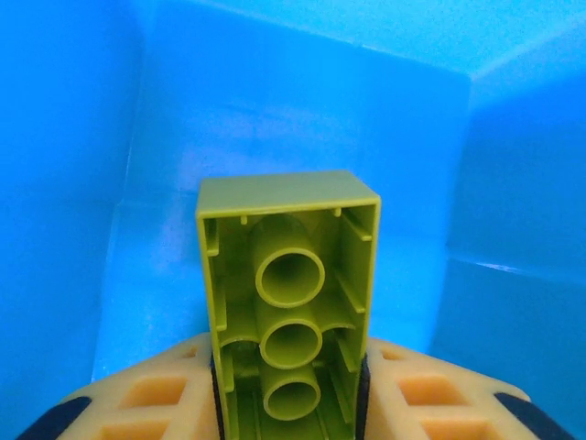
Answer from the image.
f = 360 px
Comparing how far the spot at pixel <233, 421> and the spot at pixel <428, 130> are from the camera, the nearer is the spot at pixel <233, 421>.
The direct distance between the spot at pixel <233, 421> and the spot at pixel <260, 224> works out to 4.5 cm.
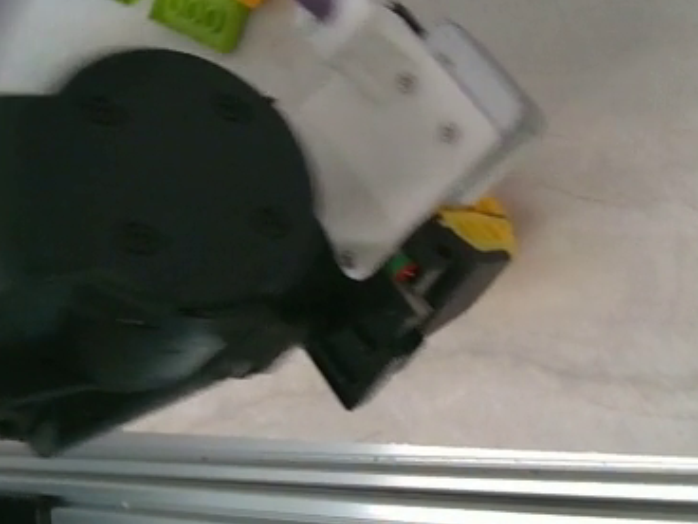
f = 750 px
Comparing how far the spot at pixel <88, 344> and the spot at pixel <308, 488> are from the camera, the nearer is the spot at pixel <88, 344>.
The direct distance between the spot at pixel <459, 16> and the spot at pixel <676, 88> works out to 11.2 cm.
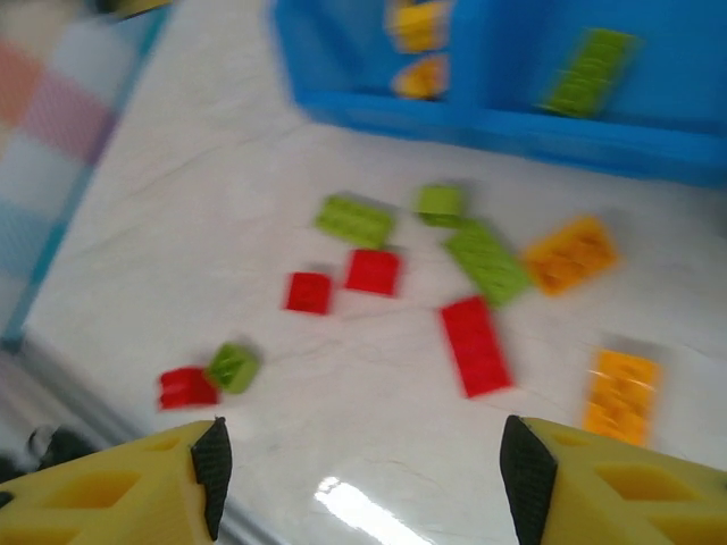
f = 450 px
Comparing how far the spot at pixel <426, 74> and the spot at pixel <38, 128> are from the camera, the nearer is the spot at pixel <426, 74>.
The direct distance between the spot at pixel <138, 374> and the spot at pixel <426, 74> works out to 38.6 cm.
